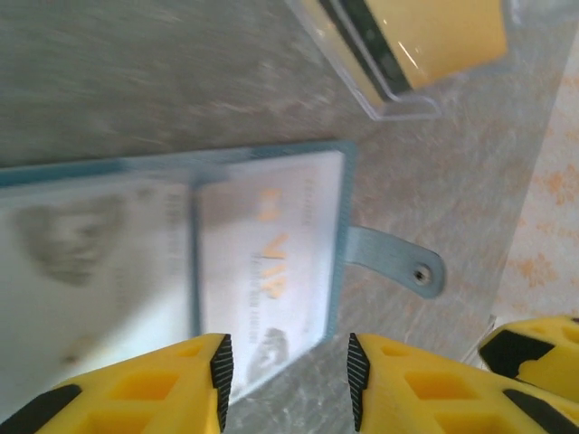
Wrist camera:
required lateral move for the closing strap: right
L/R offset from the fingertips to the VIP card located at (271,271) (millimeters; positive means right): -7
the yellow card located at (442,32) separation from fingertips (millimeters): 123
required lateral move for the holder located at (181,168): left
